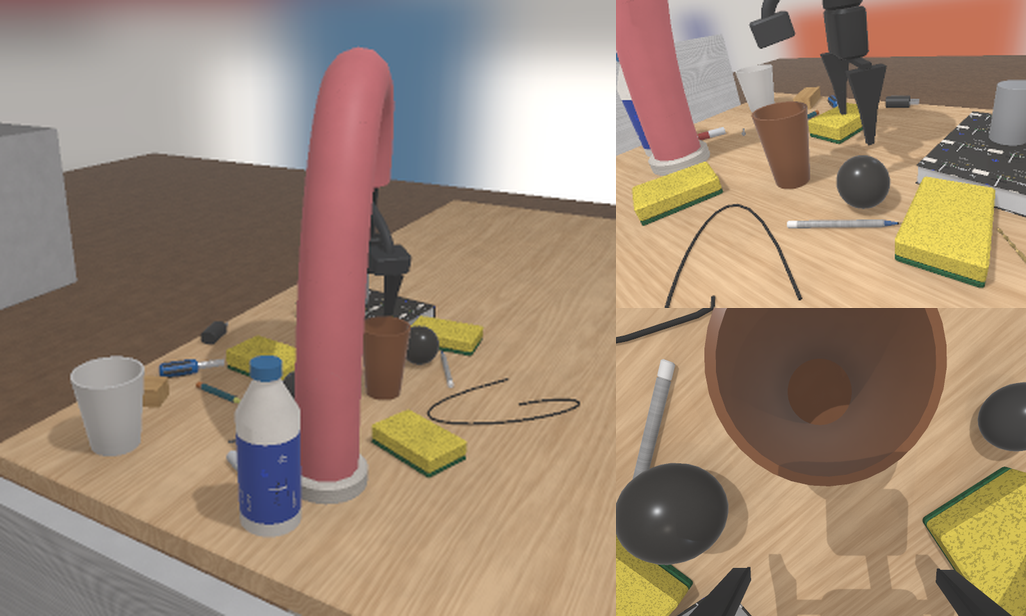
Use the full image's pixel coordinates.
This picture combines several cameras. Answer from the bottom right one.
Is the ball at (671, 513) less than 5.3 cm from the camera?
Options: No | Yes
No
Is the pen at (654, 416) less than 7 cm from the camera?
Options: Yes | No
No
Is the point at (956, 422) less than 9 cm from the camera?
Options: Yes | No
No
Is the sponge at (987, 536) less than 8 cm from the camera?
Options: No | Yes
No
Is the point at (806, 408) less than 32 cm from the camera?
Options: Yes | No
Yes
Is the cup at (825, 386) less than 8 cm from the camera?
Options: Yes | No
No
